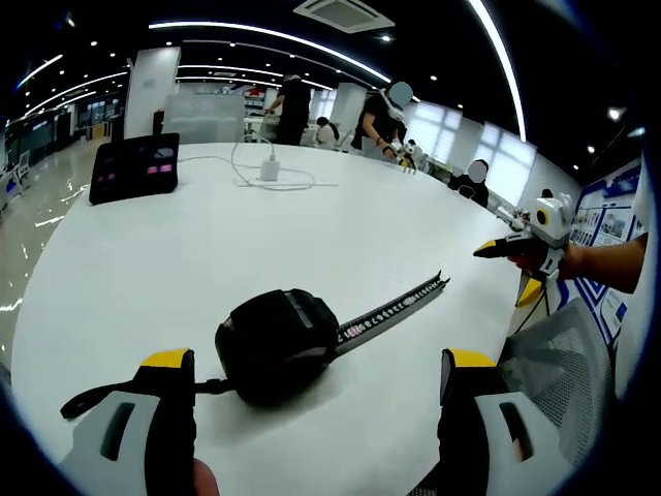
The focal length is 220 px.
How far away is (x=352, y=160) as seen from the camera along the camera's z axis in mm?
1112

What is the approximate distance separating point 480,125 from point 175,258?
622.0 centimetres

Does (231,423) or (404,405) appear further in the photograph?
(404,405)

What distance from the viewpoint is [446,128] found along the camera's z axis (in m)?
4.556

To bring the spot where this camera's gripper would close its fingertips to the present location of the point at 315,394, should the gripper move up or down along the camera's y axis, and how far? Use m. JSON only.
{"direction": "down", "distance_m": 0.062}

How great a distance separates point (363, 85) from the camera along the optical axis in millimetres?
4860

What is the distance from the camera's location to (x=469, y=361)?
0.274 ft

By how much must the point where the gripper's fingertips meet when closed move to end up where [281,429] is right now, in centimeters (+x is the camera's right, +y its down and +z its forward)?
(-3.7, 7.6, 0.7)

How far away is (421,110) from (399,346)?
695.5 centimetres

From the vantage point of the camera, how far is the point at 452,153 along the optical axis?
4628 millimetres

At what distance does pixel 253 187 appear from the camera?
477 mm

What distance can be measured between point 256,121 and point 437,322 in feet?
10.751

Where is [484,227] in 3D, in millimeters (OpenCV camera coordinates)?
(747, -110, 824)

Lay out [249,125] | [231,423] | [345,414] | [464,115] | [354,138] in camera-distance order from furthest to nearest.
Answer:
1. [464,115]
2. [249,125]
3. [354,138]
4. [345,414]
5. [231,423]

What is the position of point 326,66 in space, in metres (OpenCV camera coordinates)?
(0.034, -4.673, 4.079)

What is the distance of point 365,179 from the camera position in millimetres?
811

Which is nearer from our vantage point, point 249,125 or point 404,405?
point 404,405

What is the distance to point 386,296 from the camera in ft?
0.929

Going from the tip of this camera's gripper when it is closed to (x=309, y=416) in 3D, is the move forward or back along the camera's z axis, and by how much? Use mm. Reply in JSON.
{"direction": "forward", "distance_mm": 22}

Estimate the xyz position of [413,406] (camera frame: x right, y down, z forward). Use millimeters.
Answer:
(84, 147, 157)

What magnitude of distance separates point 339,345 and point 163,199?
0.415 m

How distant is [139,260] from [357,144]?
1.588 meters

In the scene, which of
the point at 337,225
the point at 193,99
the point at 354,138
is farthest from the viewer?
the point at 354,138

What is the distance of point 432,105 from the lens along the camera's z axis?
4.688 meters

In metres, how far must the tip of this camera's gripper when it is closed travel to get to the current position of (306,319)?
0.025

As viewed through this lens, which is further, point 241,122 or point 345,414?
point 241,122

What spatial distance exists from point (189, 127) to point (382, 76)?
5190mm
